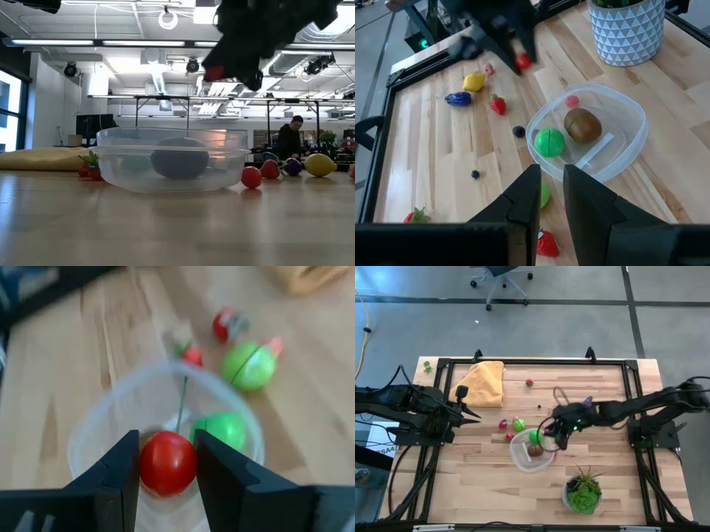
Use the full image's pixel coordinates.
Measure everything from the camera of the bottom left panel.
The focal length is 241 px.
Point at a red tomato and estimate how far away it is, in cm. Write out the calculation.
Pixel: (167, 463)
Opposite edges: (168, 432), (168, 496)
Size in pixels = 496 - 432 = 64 px
Physical size ≈ 2.5 cm
Distance = focal length · physical size / size in pixels = 241 · 2.5 / 64 = 9.4 cm
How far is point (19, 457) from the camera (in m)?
0.344
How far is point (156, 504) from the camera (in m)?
0.241
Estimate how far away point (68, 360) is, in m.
0.404
